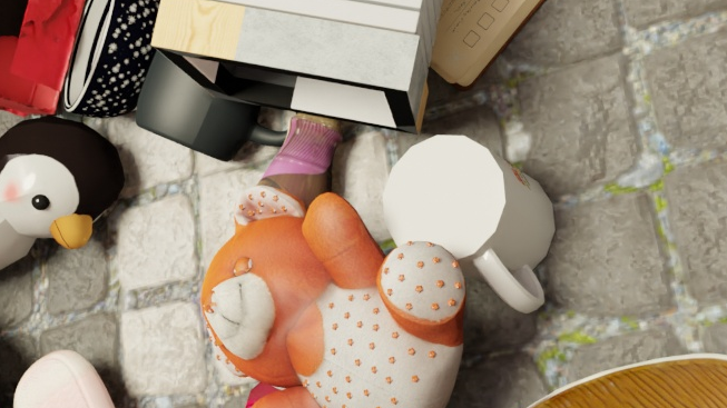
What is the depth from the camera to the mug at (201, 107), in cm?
74.3
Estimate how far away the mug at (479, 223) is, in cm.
60.7
